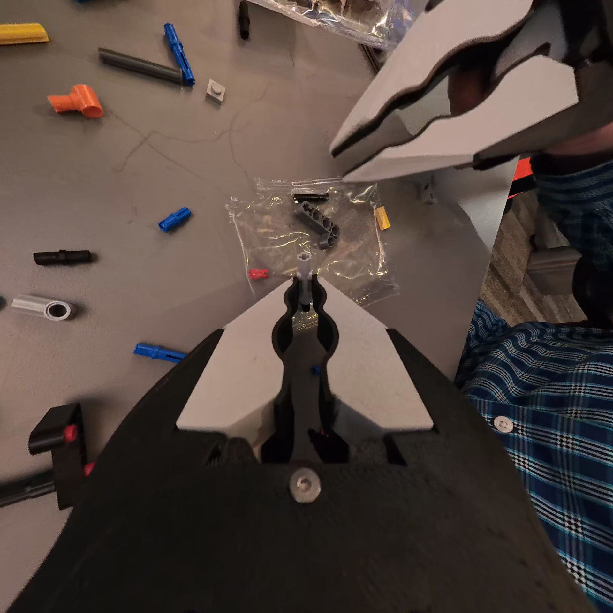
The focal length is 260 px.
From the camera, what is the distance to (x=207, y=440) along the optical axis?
0.060 meters

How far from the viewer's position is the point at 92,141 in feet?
0.354

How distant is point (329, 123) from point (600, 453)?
0.832 ft

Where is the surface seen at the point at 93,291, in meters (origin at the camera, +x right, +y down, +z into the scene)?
(-0.088, -0.006, 0.107)

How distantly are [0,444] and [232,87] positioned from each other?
0.617ft

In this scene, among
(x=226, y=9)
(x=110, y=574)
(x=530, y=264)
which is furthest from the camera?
(x=530, y=264)

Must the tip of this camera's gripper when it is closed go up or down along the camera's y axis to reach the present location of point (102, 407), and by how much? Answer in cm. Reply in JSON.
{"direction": "down", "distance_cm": 5.8}

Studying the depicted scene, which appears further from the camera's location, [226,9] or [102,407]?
[226,9]

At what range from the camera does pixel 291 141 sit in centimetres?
15.8

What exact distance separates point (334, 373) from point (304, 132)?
0.515 ft

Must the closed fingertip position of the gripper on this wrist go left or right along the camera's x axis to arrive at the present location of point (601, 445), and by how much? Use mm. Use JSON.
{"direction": "right", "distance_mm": 164}

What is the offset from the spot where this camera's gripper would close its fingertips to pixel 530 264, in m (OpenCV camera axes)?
(1.767, -0.318, 1.878)

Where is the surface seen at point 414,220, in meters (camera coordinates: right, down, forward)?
(0.092, -0.073, 0.219)

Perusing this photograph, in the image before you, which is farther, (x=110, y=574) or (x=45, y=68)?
(x=45, y=68)

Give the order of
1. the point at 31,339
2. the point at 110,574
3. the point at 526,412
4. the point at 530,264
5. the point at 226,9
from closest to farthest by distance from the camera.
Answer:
the point at 110,574
the point at 31,339
the point at 226,9
the point at 526,412
the point at 530,264

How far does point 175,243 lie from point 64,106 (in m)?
0.062

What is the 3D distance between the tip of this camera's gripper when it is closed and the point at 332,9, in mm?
183

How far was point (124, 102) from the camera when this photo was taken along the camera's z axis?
0.114 meters

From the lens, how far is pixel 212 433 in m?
0.062

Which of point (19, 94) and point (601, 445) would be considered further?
point (601, 445)

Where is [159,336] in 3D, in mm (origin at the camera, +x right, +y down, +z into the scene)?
(-68, 14, 118)

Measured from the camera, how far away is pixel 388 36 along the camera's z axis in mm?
191

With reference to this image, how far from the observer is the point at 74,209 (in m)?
0.104

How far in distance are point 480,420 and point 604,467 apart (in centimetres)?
15.0

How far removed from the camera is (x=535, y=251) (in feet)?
6.915

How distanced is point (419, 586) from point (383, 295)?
0.171m

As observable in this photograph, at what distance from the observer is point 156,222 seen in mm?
119
